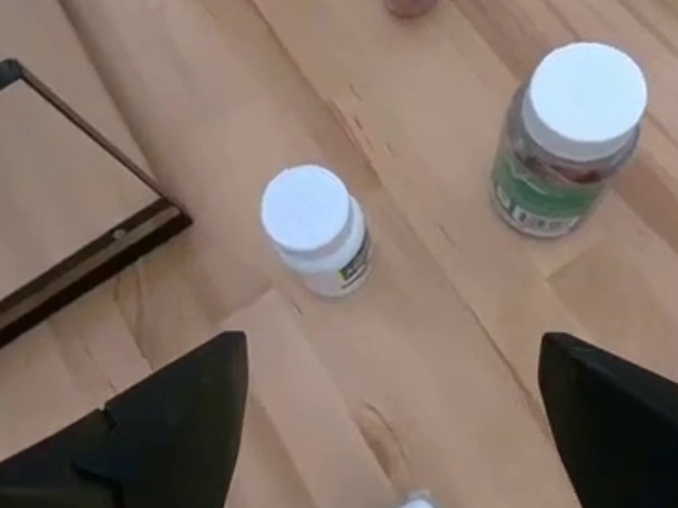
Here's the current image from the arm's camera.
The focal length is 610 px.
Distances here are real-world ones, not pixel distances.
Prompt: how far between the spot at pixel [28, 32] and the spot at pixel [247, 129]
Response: 0.161 m

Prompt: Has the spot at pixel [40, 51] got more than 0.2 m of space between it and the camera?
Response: yes

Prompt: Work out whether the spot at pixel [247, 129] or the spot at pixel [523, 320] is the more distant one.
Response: the spot at pixel [247, 129]

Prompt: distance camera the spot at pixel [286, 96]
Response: 0.417 m

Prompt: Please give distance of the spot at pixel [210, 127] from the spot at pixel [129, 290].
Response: 0.122 m

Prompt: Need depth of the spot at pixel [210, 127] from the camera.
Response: 0.418 m

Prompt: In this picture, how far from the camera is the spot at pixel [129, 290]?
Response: 0.392 m

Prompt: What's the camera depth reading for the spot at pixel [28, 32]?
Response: 0.409 m

